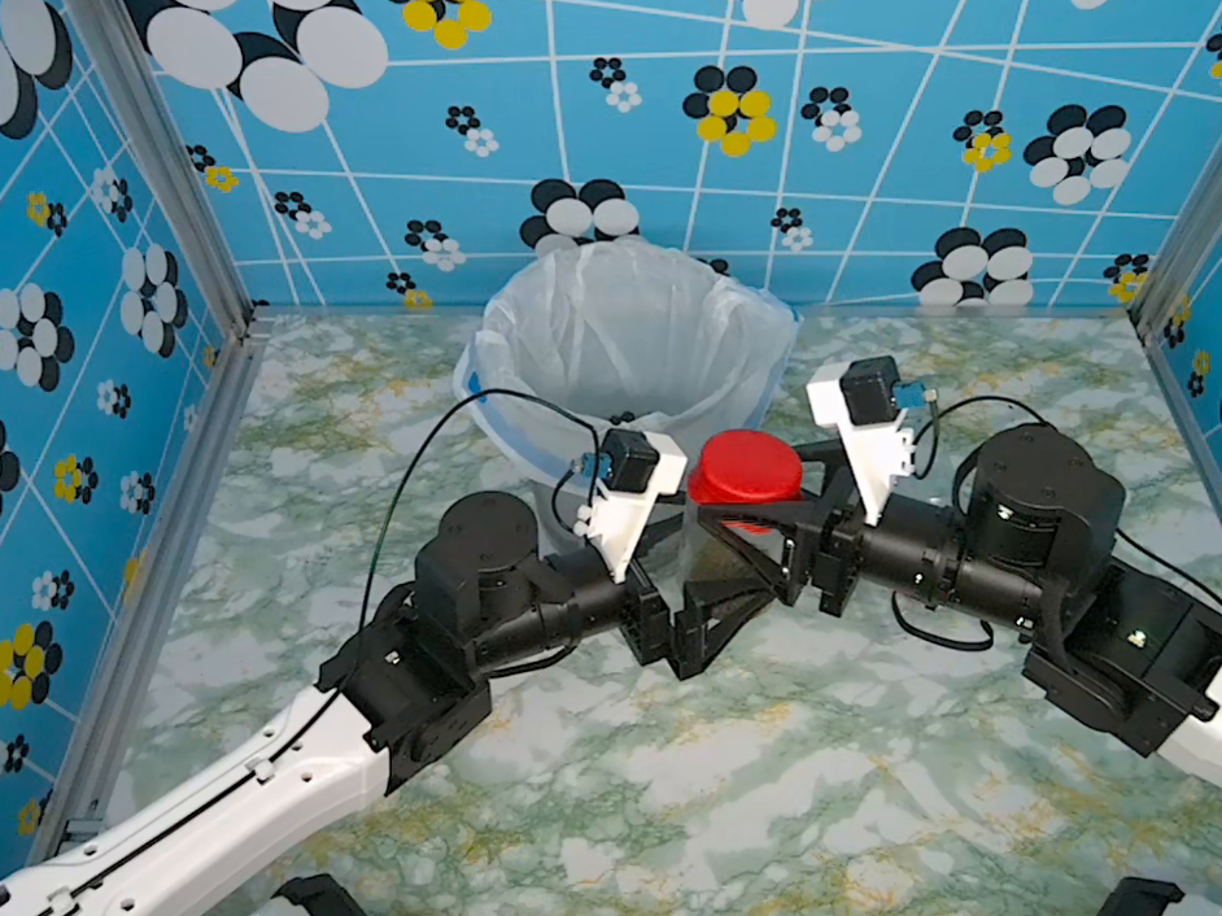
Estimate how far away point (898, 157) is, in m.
1.096
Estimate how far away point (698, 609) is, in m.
0.580
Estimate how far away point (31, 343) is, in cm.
86.7
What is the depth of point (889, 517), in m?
0.565
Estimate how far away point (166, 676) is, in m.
0.927
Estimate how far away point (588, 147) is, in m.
1.093
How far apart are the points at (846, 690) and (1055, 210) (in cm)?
62.8
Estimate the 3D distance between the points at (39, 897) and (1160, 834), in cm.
84.3
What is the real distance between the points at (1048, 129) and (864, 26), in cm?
25.7
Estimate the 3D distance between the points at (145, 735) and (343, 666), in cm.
47.6
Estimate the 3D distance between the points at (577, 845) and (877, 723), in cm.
29.6
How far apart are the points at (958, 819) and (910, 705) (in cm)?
10.6
